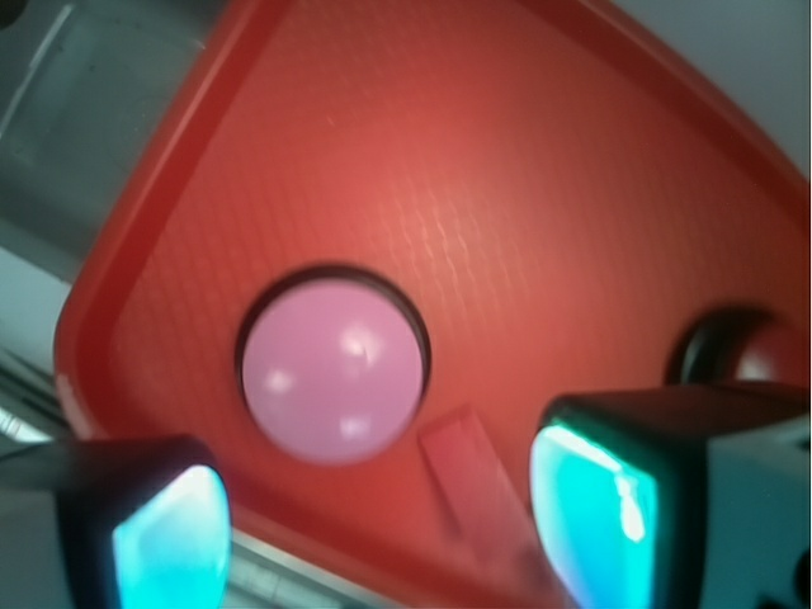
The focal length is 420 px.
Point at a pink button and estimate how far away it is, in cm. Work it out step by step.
Location: (334, 379)
Edge pixels: (332, 278), (332, 463)
Size in pixels = 463 − 278 = 185 px
Physical size ≈ 7.2 cm
Distance from the camera = focal length × physical size / size in pixels = 420 × 7.2 / 185 = 16.3 cm
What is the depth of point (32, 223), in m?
0.182
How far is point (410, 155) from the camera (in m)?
0.195
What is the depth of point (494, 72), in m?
0.198
